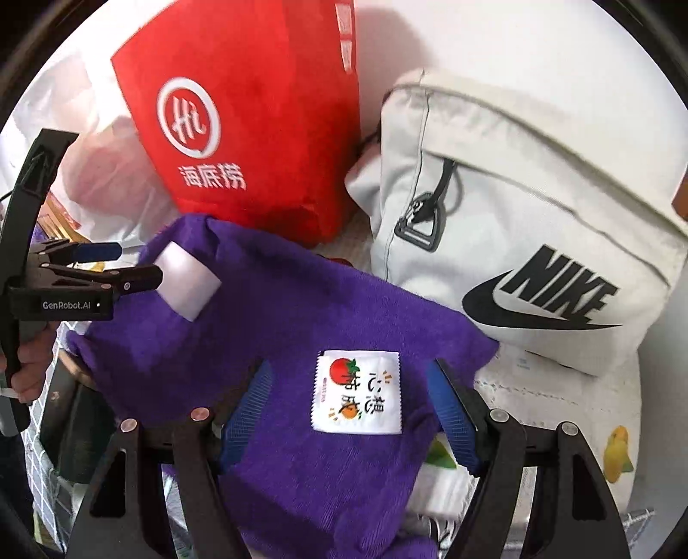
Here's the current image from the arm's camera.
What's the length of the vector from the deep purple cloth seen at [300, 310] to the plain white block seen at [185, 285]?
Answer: 11.0 cm
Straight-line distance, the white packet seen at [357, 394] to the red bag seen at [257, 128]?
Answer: 20.8 cm
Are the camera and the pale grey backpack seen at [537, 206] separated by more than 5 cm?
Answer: yes
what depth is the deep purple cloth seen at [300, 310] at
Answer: 22.5 cm
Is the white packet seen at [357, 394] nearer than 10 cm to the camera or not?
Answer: no
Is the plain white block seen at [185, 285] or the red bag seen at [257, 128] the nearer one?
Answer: the red bag
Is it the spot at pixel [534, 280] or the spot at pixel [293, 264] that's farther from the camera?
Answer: the spot at pixel [293, 264]
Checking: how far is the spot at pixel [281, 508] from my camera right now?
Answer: 13.5 cm
